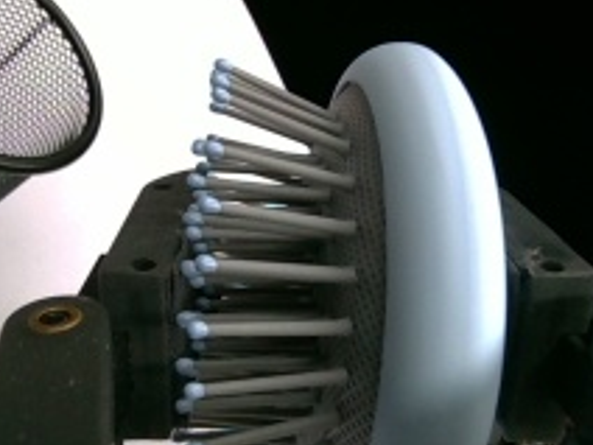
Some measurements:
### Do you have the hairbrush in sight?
yes

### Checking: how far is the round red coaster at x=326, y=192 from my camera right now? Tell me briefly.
I can't tell, because I don't see any round red coaster.

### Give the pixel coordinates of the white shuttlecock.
There isn't a white shuttlecock in this view.

